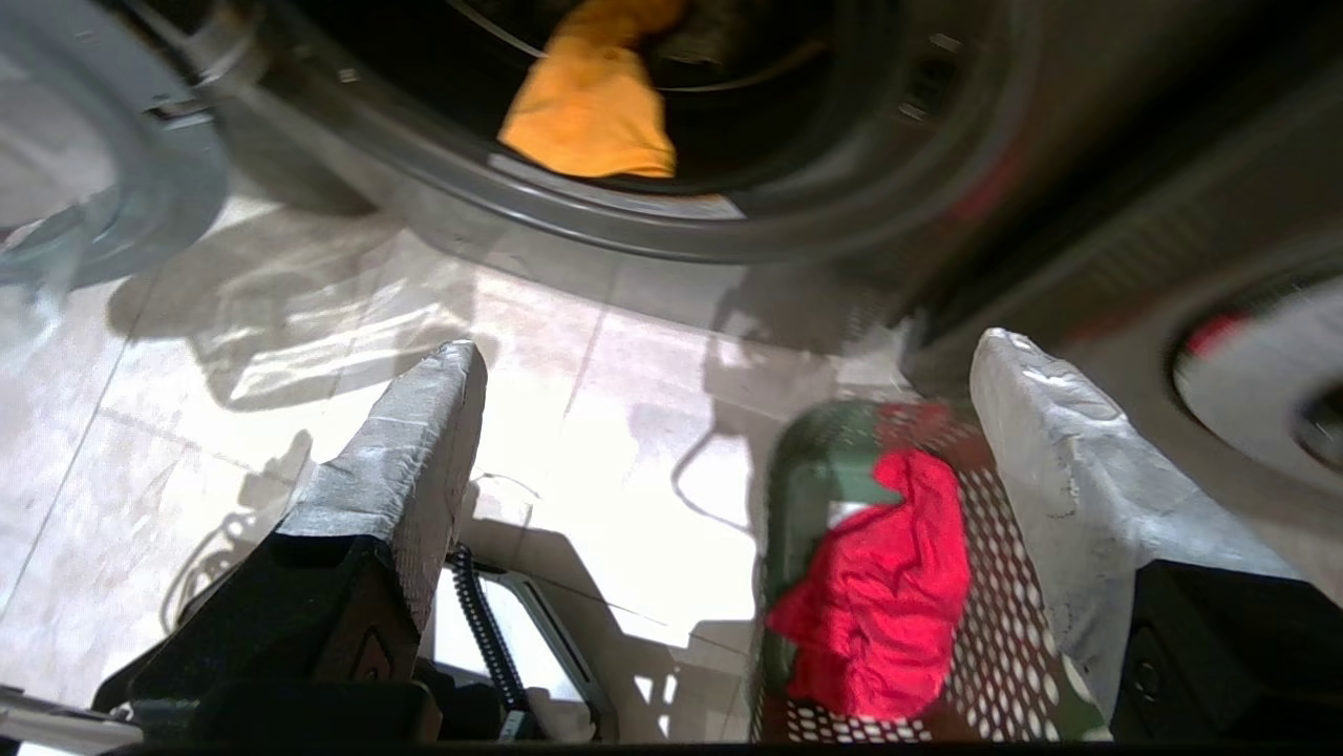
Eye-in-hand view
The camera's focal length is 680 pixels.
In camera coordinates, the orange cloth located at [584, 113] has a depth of 56.5 cm.
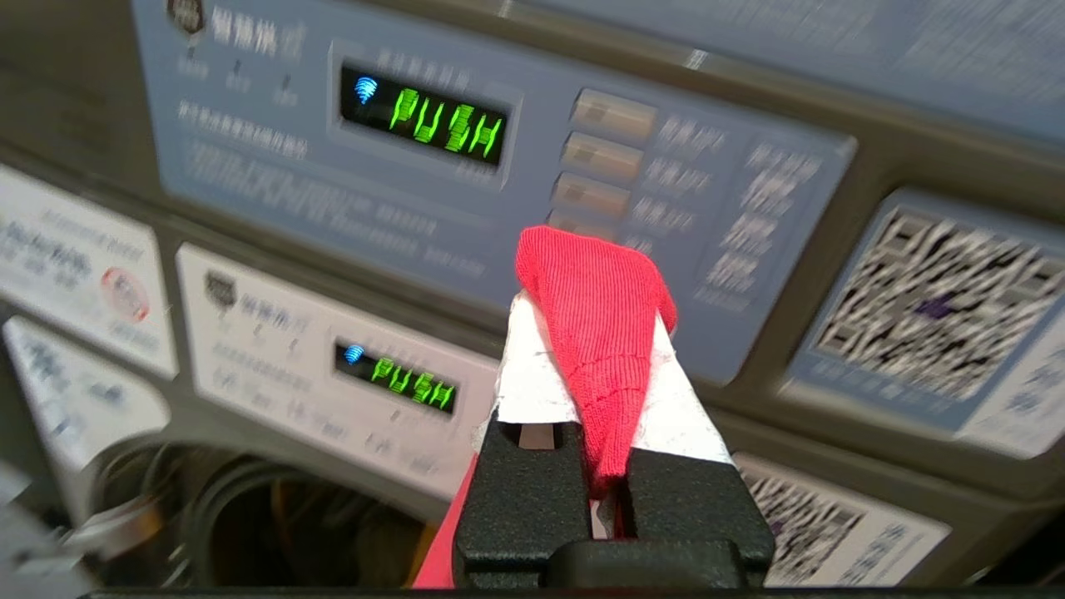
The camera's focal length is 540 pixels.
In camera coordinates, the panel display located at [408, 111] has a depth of 21.1 cm.
